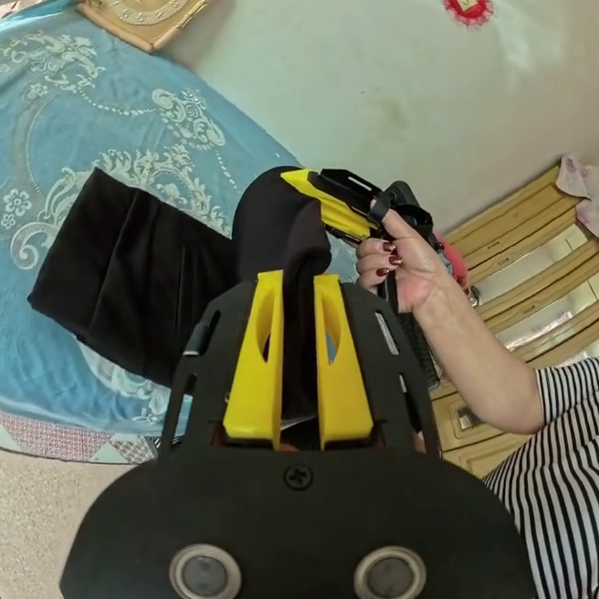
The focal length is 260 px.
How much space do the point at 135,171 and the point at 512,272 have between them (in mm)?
2727

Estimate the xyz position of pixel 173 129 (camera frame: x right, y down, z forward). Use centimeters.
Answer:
(-37.7, -49.9, 60.2)

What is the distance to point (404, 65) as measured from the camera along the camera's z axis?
915mm

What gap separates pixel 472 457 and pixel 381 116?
9.467 ft

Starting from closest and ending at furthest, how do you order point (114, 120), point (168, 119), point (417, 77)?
point (114, 120), point (168, 119), point (417, 77)

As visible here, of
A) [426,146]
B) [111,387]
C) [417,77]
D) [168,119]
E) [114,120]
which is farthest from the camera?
[426,146]

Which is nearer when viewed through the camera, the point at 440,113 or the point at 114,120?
the point at 114,120

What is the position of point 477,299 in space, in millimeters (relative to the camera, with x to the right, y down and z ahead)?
(1676, 15, 2088)

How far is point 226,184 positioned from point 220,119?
410 millimetres

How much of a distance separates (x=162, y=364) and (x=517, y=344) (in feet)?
8.501

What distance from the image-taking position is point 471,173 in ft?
5.484

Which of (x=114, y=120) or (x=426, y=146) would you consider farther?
(x=426, y=146)

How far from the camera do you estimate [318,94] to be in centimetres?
106.4

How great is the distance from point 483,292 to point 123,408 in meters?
2.654

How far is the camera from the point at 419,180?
1715mm

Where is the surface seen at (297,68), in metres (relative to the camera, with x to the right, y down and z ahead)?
(-0.010, -1.099, 0.918)

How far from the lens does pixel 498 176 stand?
1.693 m

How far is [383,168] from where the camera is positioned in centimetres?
158.8

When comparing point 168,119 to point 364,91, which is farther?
point 364,91

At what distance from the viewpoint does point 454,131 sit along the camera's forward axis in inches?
51.52

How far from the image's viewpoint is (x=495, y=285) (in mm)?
1982

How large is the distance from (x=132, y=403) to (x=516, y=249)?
2752 mm

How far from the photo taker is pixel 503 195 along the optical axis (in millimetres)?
1916
